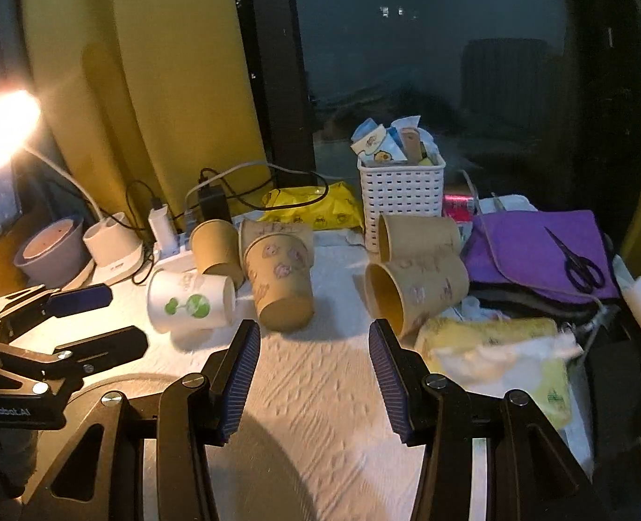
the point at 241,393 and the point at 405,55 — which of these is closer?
the point at 241,393

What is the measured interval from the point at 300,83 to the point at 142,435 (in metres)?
0.435

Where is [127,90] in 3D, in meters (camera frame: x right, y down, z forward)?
(-0.276, -0.241, 0.289)

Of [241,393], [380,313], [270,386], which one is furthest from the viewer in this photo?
[380,313]

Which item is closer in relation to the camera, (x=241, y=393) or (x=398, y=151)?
(x=241, y=393)

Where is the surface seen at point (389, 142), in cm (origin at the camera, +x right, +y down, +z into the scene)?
(8.1, -13.7, 30.9)

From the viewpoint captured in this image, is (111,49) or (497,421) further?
(111,49)

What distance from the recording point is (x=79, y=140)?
0.939ft

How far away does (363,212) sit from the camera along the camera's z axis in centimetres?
37.6

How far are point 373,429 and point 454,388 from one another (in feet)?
0.493

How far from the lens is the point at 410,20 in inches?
13.61

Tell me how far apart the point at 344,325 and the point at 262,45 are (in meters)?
0.383

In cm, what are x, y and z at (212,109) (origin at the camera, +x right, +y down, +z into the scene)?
(-14.2, -19.8, 32.2)

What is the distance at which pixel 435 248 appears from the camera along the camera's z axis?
0.279 metres

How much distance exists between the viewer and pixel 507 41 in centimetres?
36.7

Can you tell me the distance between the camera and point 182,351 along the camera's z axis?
0.270 meters

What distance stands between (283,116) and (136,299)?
34.0 cm

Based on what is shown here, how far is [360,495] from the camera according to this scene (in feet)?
0.488

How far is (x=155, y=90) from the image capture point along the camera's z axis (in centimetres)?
28.7

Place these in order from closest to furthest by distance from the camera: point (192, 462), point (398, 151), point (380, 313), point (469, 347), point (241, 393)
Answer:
point (192, 462) → point (241, 393) → point (469, 347) → point (380, 313) → point (398, 151)

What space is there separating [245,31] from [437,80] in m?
0.341

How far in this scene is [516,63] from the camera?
397mm

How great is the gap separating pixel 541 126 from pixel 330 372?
28.40 inches
